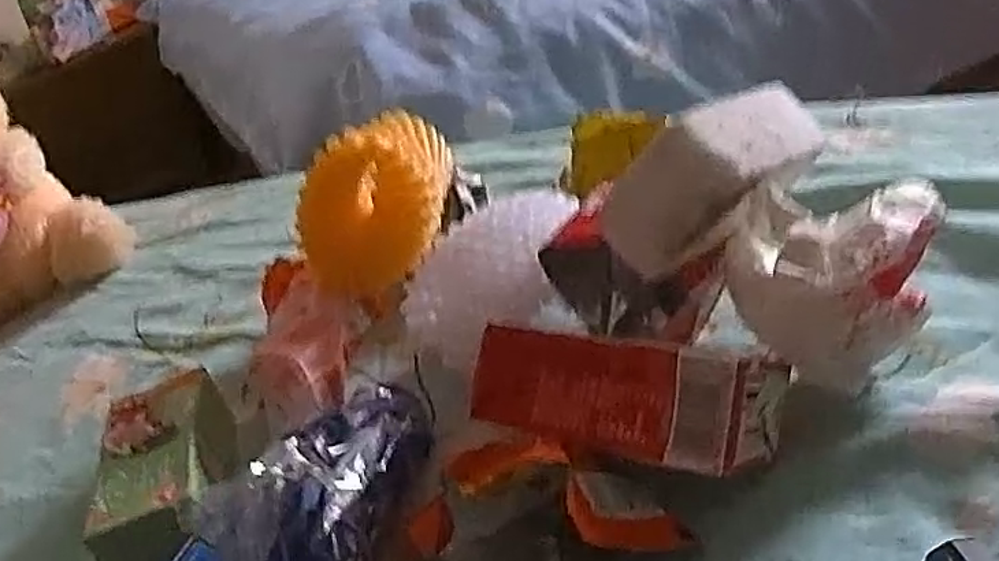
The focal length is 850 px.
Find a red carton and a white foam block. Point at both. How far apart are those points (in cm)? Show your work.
Red carton: at (632, 409), depth ~ 21.6 cm
White foam block: at (728, 163), depth ~ 22.4 cm
Offset in the image plane ~ 7.0 cm
Depth offset = 22.4 - 21.6 = 0.8 cm
Straight-line distance = sqrt(offset in the image plane**2 + depth offset**2) = sqrt(7.0**2 + 0.8**2) = 7.0 cm
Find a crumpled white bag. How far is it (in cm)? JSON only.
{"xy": [838, 266], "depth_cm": 22.3}
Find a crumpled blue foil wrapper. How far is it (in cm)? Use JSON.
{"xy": [331, 512], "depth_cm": 22.3}
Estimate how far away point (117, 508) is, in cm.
24.7
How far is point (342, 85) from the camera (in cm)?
62.0
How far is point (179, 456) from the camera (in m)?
0.263
